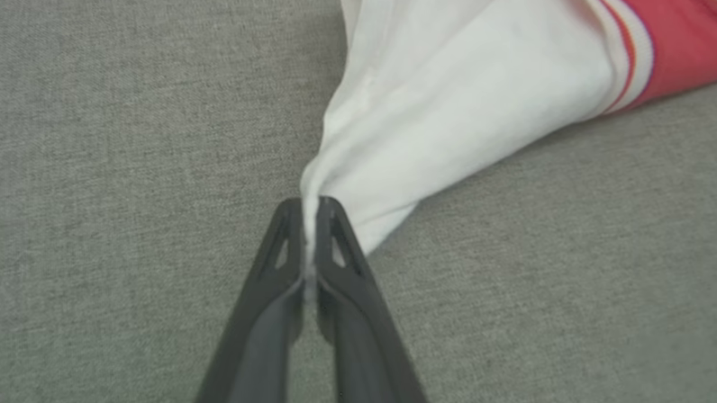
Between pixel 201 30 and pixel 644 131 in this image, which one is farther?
pixel 644 131

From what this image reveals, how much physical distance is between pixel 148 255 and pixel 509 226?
11.5 centimetres

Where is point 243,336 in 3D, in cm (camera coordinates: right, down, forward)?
(-1.8, 2.1, 6.8)

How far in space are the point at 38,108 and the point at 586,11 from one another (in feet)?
0.63

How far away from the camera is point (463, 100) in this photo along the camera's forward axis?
140 mm

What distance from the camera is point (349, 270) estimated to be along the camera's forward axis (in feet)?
0.27

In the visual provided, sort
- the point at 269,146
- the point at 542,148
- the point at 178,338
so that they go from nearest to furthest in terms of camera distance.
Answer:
1. the point at 178,338
2. the point at 269,146
3. the point at 542,148

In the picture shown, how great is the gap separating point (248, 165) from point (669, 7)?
170 millimetres

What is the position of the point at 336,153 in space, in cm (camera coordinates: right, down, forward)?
(-0.6, -1.4, 12.3)

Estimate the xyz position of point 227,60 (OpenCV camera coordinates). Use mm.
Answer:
(-46, -50, 149)

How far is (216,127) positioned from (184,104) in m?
0.01

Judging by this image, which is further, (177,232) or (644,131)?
(644,131)

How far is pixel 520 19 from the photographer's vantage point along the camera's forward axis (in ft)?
0.52

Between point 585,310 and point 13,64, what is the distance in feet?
0.68

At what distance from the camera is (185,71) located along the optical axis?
0.474 ft

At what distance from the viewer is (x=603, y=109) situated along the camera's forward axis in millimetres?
168

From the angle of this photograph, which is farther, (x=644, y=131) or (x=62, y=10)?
(x=644, y=131)

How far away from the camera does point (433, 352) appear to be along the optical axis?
13.5 centimetres

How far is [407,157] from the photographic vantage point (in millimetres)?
131

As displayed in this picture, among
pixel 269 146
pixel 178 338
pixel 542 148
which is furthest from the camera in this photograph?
pixel 542 148

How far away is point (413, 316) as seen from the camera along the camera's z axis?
137mm

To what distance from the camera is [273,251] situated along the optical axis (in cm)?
8.7

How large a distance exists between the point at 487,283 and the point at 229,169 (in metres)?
0.09
